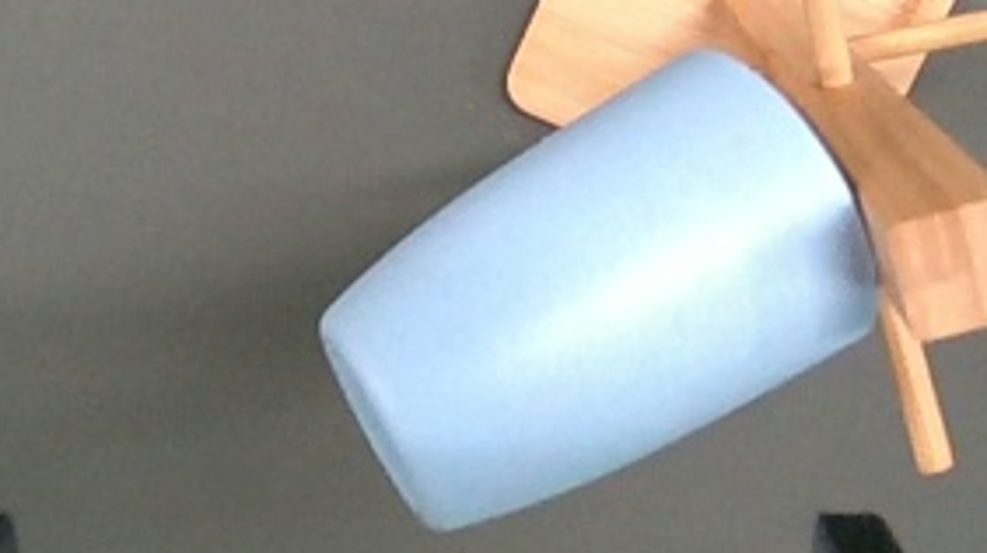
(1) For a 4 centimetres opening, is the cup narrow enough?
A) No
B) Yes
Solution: A
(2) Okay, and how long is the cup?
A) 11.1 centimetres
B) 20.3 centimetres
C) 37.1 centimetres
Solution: A
